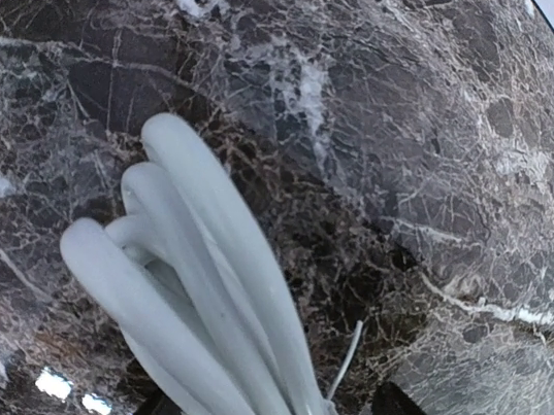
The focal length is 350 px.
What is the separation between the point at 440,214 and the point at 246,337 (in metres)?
0.077

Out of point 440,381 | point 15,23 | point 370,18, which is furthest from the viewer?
point 440,381

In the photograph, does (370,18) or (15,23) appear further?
(370,18)

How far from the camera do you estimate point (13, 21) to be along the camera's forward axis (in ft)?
0.232

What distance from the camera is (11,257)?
0.079 m

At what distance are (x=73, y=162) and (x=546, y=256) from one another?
0.191 metres

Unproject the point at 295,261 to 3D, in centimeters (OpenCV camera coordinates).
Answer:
(0.5, 1.5, 10.0)

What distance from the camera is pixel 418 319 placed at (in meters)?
0.115

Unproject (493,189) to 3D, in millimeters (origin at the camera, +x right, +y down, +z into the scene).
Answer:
(82, -7, 118)

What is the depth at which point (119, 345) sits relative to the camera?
89 mm

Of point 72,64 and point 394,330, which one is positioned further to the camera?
point 394,330

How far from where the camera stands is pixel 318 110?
3.81 inches

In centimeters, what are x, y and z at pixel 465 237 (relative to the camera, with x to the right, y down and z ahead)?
(6.9, 1.1, 11.6)

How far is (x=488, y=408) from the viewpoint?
0.138 metres

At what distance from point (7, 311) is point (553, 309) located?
0.234 metres

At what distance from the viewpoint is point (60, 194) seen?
0.267ft

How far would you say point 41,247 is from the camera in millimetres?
81

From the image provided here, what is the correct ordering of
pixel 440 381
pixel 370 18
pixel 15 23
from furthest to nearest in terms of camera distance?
pixel 440 381 > pixel 370 18 > pixel 15 23

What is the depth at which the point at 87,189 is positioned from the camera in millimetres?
83

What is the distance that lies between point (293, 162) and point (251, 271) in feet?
0.117

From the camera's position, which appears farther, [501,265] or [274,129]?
[501,265]

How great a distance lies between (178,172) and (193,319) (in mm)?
32

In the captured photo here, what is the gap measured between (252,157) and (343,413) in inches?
3.72
